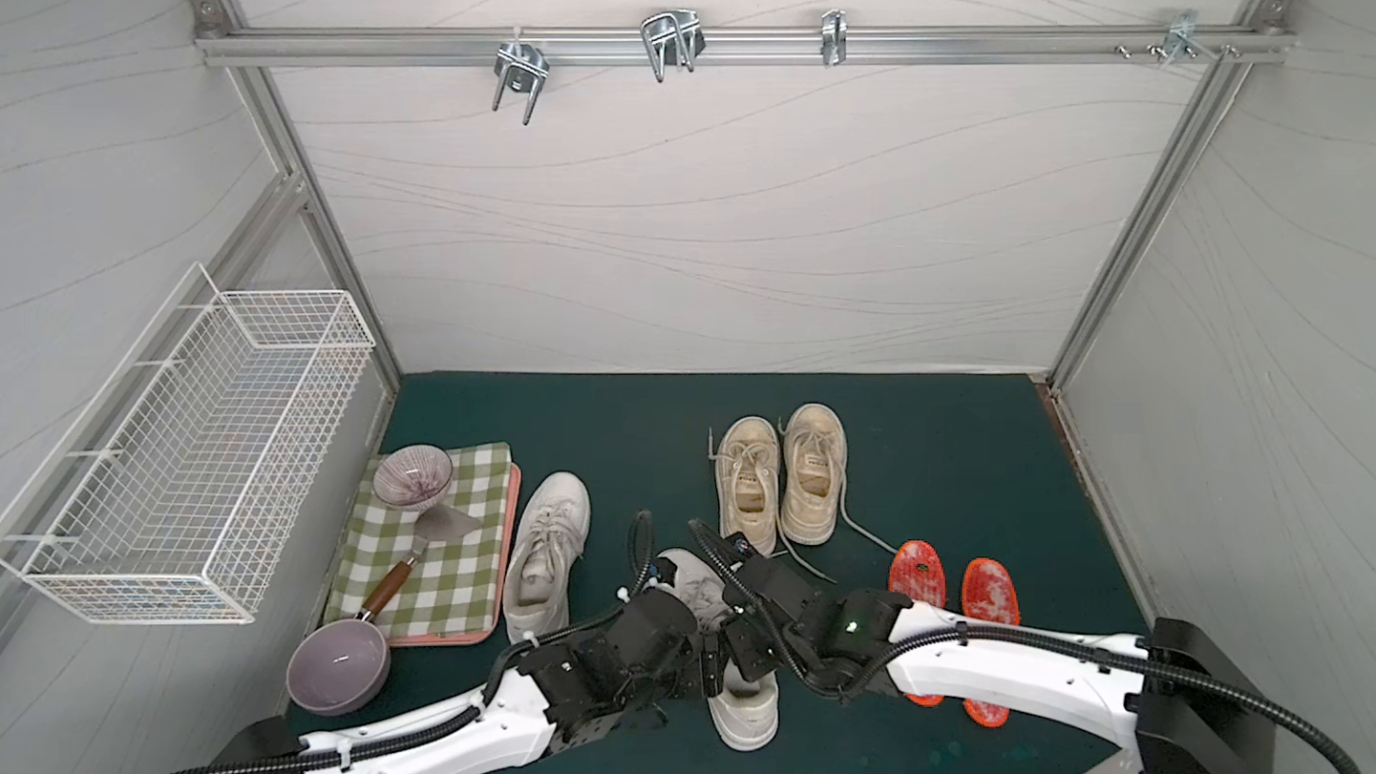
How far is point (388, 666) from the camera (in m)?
0.861
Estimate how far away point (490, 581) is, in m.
0.970
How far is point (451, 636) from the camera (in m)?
0.922
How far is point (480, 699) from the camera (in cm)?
52.4
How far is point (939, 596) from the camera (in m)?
0.963
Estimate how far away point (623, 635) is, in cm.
63.3
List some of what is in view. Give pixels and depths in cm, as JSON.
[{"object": "beige lace sneaker with laces", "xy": [815, 451], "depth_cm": 105.2}, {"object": "green checkered cloth", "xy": [455, 589], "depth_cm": 96.6}]
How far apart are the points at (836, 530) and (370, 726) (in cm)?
70.0
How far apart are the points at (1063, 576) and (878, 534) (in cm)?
26.0
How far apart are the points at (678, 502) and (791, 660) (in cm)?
47.0
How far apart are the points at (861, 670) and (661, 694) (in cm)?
22.1
